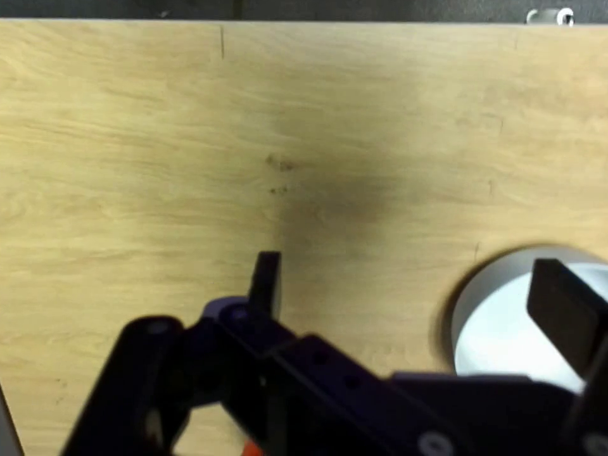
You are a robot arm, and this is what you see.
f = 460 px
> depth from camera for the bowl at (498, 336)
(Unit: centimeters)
47.5
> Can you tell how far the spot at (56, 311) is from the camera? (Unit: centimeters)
50.2
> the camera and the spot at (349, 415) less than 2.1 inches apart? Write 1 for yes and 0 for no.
0
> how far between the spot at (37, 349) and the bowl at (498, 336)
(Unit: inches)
19.8
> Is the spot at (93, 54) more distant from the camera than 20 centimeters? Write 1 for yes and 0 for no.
1
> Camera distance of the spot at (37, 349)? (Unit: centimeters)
52.6
